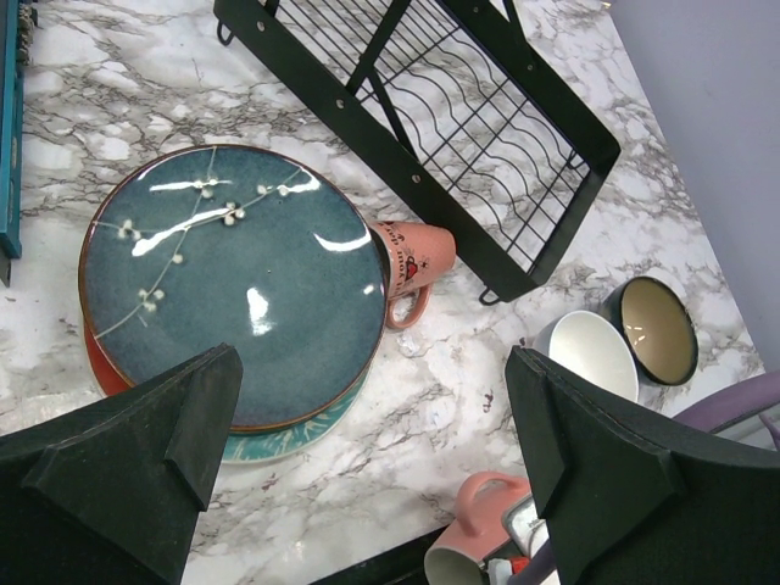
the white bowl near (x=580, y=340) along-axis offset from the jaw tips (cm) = 20.5
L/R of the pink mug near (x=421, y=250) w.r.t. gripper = right
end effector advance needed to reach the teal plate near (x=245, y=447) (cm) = 5.1
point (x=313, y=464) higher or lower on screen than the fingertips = lower
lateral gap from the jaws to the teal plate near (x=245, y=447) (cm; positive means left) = 9.6
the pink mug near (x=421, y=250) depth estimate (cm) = 40.6
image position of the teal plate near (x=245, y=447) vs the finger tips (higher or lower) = lower
